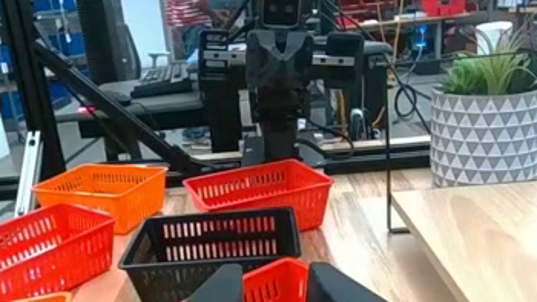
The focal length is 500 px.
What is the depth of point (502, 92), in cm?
60.2
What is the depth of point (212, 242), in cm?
54.3
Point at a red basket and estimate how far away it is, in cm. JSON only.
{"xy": [26, 261], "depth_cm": 48.7}
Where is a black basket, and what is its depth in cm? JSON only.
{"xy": [183, 244], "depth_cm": 54.8}
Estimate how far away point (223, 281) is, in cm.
9.5
